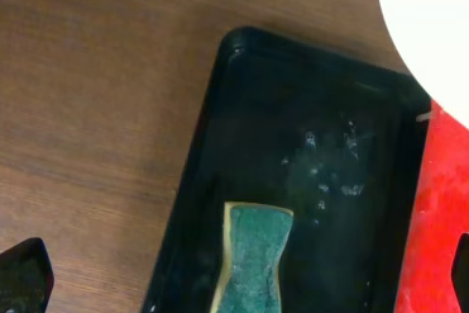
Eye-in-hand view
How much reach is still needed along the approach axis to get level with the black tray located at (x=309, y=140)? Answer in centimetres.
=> I'd say 24.9 cm.
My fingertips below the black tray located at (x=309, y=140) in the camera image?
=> Yes.
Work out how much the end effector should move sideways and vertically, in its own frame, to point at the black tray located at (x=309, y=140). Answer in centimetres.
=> Move the gripper 4.9 cm to the right and 11.1 cm down.
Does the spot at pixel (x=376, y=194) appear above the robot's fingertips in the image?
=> Yes.
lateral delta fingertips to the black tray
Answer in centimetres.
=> 4.9 cm to the right, approximately.
